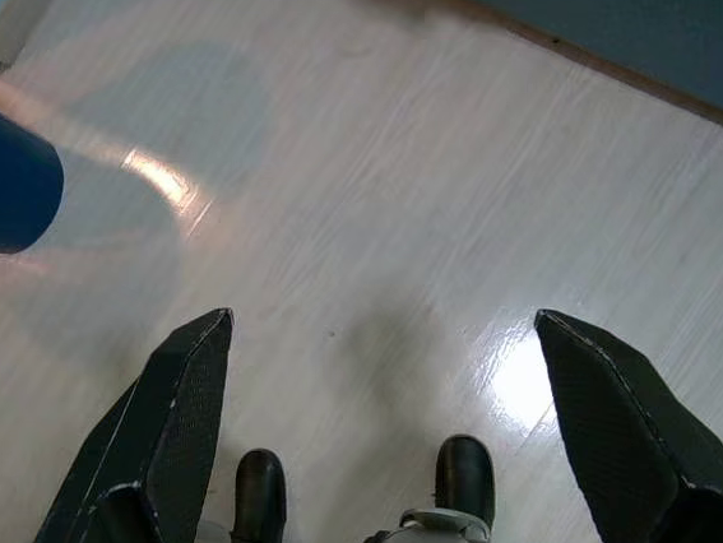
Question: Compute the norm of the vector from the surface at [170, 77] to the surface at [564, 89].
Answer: 60.6 centimeters

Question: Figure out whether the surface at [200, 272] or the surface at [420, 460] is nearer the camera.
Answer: the surface at [420, 460]

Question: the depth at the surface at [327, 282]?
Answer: 70.9 centimeters

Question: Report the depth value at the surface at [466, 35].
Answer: 72.1 centimeters

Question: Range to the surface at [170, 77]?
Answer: 83.0 centimeters

